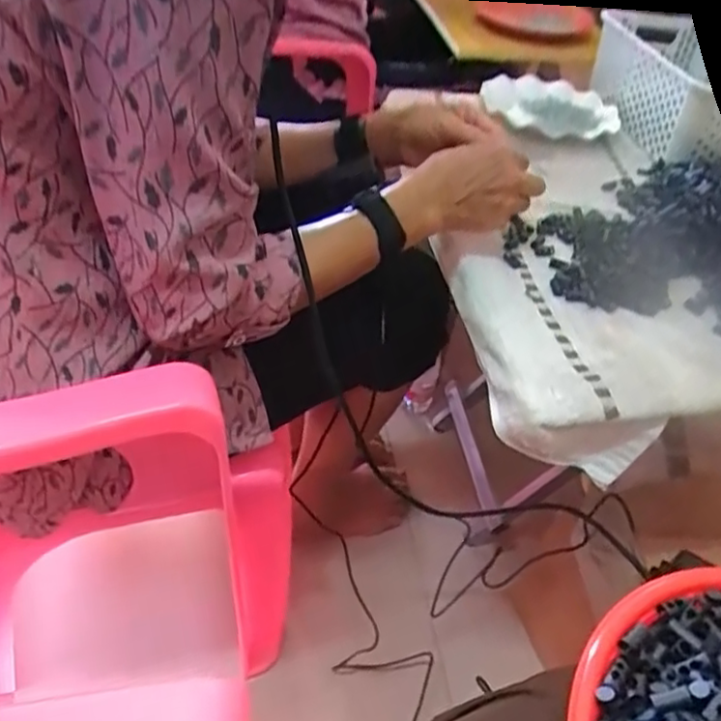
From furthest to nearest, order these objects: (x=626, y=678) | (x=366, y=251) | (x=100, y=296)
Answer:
(x=366, y=251), (x=100, y=296), (x=626, y=678)

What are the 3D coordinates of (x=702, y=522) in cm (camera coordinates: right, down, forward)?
(38.6, 18.3, 74.6)

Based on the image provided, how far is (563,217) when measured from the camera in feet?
2.281

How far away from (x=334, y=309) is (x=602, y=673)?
0.362 m

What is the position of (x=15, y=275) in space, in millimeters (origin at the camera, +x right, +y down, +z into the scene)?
(-245, -60, 470)

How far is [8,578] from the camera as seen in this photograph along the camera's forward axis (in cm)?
64.9

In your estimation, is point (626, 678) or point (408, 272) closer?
point (626, 678)

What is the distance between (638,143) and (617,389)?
479 mm

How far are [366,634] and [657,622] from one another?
555 millimetres

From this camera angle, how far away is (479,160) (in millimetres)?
553

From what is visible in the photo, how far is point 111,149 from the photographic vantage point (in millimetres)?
407

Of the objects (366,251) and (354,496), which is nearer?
(366,251)

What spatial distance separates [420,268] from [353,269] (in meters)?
0.069

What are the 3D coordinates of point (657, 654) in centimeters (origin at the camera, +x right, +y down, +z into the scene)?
(15.4, 15.3, 34.3)

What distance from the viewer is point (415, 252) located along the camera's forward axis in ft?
1.912

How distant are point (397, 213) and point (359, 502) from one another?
573mm

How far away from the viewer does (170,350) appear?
0.524m

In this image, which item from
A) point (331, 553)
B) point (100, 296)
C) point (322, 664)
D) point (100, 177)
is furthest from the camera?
point (331, 553)

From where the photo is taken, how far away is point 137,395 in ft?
1.501

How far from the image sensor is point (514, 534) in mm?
929

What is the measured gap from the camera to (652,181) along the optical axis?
2.524ft

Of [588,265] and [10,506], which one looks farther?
[588,265]

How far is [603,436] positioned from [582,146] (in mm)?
460
